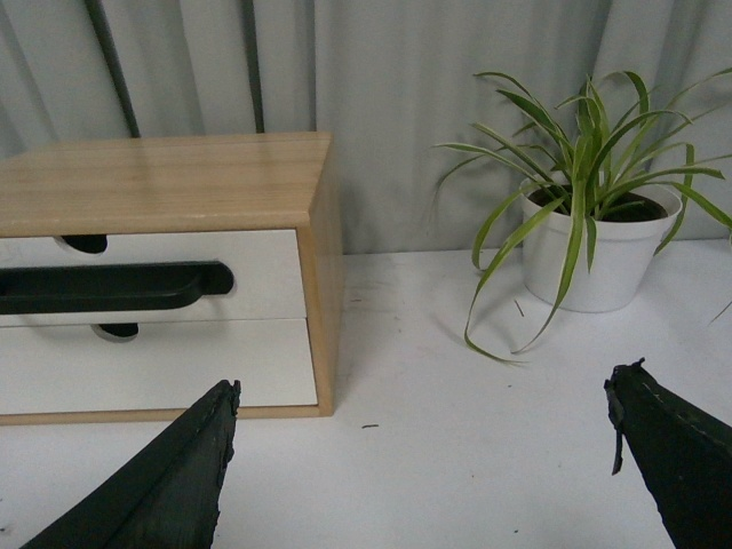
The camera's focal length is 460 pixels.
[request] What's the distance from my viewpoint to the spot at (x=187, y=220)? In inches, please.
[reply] 12.8 in
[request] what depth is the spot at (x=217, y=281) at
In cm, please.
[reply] 34.8 cm
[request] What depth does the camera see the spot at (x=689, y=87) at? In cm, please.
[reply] 54.6 cm
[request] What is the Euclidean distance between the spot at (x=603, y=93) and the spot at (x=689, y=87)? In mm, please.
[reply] 95 mm
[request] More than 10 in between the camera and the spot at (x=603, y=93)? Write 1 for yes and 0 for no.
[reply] 1
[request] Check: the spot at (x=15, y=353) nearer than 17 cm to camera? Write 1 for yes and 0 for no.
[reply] 0
